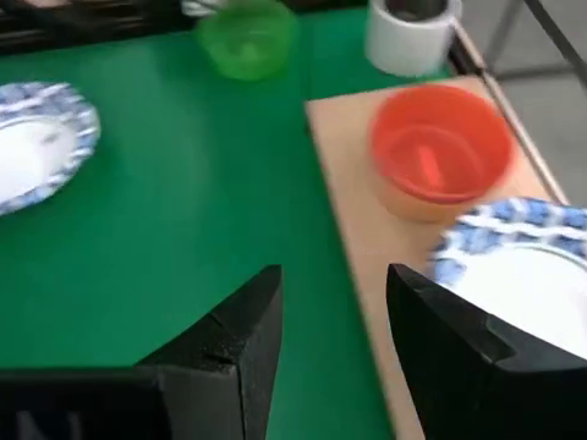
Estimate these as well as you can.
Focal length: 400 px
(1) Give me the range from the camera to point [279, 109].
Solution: 19.2 in
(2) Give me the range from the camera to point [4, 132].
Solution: 18.5 in
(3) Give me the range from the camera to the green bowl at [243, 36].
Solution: 21.2 in
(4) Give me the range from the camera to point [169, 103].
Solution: 19.6 in
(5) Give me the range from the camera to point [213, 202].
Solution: 16.8 in
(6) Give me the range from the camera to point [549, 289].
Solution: 11.5 in
